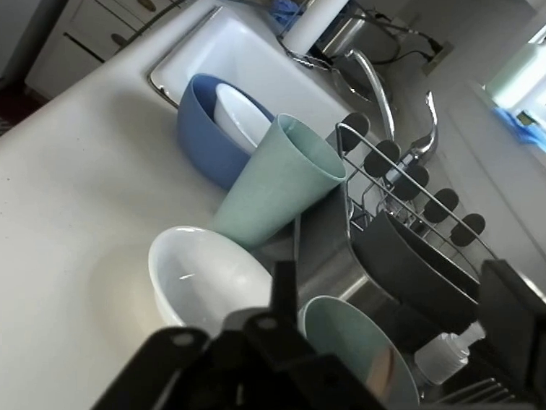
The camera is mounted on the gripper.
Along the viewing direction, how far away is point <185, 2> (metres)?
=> 1.101 m
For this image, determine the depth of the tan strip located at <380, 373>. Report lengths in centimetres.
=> 30.5 cm
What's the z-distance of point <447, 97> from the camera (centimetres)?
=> 134.4 cm
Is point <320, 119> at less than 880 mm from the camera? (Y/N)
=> N
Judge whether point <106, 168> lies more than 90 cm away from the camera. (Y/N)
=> N
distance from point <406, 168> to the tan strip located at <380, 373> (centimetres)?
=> 47.0 cm
